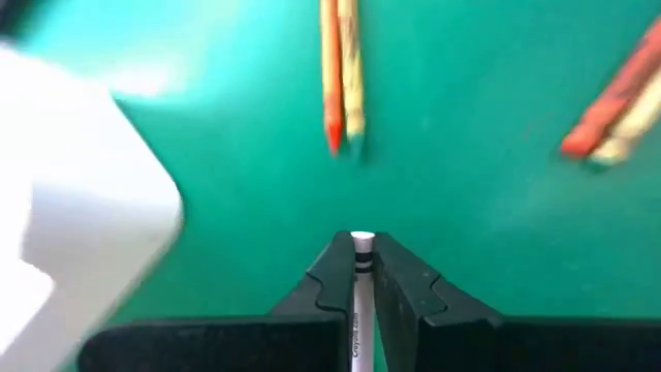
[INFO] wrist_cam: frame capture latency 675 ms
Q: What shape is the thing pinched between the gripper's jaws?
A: It is a slim, straight cylinder.
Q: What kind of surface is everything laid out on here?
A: Everything is on a smooth, plain green surface.
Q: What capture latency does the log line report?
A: The log line reports a frame capture latency of 675 ms.
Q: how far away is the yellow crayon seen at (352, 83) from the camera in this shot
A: 15.4 centimetres
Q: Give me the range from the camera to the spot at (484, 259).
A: 13.6 centimetres
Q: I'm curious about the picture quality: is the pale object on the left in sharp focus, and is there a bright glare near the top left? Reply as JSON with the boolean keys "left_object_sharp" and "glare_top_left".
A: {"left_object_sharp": false, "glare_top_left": true}
